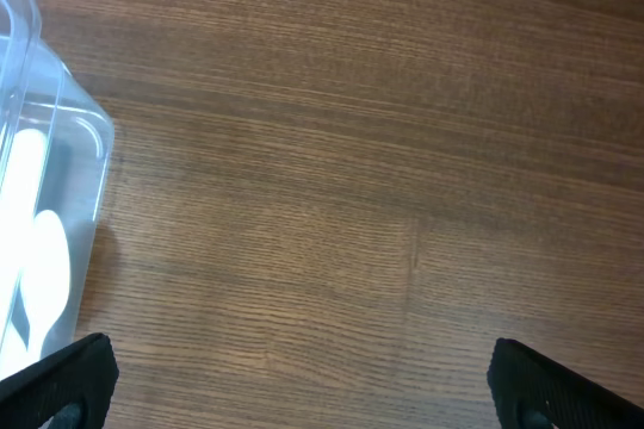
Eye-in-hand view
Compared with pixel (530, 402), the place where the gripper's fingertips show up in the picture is higher.
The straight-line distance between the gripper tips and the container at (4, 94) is 131 mm.
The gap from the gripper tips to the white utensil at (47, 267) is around 167 mm.
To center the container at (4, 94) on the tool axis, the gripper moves 102 mm left and 54 mm up.
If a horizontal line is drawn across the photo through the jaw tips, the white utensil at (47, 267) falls above it.
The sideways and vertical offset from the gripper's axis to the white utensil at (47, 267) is 132 mm left and 37 mm down.
